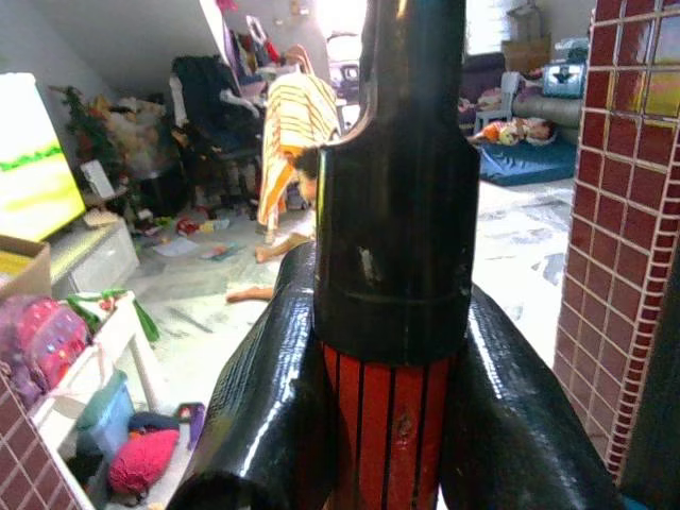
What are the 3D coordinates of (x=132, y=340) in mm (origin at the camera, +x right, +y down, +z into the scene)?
(-530, 213, 1099)

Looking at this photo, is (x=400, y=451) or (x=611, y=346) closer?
(x=400, y=451)

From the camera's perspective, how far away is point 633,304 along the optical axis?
0.522 metres

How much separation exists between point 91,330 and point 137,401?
33.2 cm

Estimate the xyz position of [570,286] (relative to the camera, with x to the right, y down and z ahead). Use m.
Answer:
(0.348, 0.045, 0.655)

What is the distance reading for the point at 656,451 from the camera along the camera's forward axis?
0.597m

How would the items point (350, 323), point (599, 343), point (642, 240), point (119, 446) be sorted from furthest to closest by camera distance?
point (119, 446) → point (599, 343) → point (642, 240) → point (350, 323)

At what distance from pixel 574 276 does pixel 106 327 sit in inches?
37.34

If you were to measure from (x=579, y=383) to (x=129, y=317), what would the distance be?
0.983 metres

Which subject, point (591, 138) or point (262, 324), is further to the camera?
point (591, 138)

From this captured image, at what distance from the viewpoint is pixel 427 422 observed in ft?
0.203

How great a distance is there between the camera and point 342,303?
59mm

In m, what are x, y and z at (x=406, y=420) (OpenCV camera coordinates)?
(0.009, 0.023, 0.061)

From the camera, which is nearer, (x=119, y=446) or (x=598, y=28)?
(x=598, y=28)

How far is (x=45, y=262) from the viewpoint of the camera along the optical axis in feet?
3.303

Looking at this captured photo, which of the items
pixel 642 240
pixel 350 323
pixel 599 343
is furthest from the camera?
pixel 599 343

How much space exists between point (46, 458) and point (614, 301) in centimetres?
88.5

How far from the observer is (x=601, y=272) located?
1.878 ft

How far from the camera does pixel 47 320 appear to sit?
860 millimetres

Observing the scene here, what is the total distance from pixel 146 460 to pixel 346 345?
1.165m

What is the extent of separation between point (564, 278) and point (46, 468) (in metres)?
0.873

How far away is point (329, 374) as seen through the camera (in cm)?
6.3

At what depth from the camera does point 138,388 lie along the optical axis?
1207 mm
